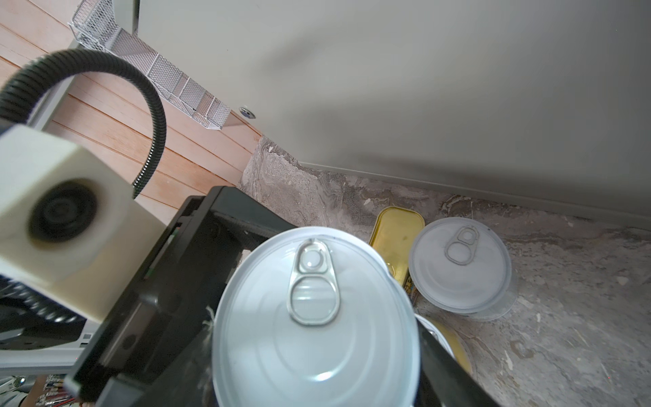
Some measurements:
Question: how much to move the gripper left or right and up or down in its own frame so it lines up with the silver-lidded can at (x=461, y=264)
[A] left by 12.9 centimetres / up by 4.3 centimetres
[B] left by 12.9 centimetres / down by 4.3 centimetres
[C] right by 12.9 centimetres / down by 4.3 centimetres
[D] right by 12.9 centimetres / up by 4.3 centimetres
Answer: C

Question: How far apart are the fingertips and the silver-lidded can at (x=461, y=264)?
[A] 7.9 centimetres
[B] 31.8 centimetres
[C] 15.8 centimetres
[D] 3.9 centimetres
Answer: C

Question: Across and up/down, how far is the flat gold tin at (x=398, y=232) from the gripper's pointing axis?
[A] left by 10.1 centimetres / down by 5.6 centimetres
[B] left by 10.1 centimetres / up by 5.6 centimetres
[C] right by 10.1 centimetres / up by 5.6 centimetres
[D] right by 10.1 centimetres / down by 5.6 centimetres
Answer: D

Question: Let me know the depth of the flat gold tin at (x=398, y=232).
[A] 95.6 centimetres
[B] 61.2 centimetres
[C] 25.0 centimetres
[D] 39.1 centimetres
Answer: C

